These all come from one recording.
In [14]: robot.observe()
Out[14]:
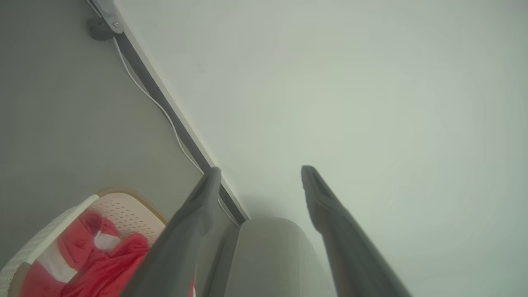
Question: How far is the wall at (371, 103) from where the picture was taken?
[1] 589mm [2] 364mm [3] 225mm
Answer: [1]

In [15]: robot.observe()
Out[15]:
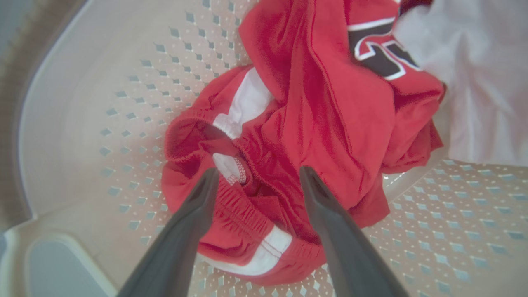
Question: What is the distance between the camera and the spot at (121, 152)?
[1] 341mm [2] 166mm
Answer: [2]

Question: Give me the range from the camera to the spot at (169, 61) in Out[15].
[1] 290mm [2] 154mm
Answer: [2]

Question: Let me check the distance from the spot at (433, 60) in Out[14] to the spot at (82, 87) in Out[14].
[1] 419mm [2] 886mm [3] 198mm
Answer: [2]

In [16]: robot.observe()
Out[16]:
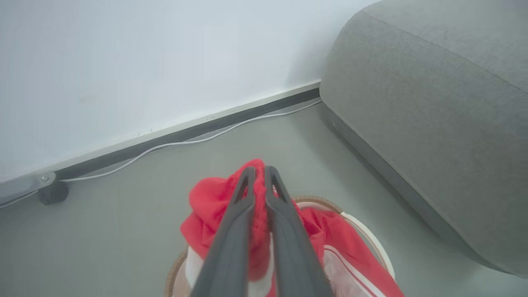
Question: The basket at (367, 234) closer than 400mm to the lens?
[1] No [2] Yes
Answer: [2]

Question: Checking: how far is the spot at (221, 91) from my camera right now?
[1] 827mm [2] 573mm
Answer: [2]

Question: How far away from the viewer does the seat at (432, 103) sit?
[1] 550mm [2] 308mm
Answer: [2]

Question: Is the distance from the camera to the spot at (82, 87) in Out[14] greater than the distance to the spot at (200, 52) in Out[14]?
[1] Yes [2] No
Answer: [2]

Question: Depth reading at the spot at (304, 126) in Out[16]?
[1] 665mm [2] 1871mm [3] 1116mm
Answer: [1]

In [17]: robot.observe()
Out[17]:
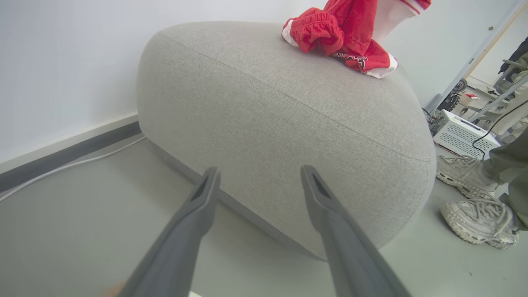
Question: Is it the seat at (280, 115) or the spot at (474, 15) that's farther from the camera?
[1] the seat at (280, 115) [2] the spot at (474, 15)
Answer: [2]

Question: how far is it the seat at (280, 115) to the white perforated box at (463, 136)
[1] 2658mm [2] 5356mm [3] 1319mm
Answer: [3]

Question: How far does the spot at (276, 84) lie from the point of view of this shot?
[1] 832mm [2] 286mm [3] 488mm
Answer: [2]

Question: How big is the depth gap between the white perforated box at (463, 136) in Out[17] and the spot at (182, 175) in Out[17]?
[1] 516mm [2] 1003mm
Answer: [1]

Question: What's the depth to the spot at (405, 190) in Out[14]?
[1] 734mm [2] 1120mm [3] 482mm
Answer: [1]

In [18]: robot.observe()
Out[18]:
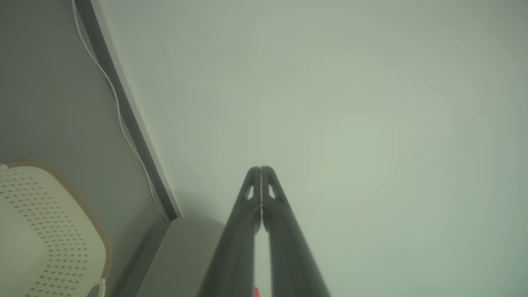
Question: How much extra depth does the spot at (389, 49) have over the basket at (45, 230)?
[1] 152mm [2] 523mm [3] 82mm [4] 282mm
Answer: [1]

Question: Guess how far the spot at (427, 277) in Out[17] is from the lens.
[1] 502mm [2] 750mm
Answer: [1]

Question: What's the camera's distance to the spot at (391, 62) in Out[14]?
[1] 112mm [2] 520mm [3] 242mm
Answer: [2]

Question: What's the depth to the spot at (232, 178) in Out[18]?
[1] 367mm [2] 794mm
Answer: [2]

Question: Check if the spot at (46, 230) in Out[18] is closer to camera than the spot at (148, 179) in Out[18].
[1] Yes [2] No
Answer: [1]

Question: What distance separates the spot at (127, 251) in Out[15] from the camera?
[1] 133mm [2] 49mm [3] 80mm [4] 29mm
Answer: [1]

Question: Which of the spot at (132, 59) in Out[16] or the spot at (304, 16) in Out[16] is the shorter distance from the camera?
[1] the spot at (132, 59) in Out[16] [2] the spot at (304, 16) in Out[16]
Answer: [1]

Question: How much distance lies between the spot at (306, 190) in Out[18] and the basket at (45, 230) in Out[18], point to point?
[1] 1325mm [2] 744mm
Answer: [2]

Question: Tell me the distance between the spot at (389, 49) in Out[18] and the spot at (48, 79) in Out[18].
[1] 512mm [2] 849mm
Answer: [2]

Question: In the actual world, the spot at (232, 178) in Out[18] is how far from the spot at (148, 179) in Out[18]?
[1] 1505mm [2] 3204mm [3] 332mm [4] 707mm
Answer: [3]

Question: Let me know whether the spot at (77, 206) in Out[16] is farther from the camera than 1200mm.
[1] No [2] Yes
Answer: [1]

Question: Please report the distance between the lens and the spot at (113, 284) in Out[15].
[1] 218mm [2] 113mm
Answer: [2]

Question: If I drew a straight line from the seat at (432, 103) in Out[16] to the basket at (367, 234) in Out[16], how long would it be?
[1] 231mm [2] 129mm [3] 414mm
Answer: [1]

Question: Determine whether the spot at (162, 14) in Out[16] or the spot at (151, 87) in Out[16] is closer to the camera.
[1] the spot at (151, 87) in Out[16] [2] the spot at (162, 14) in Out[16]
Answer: [2]

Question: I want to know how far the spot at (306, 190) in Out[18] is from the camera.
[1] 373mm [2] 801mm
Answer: [2]

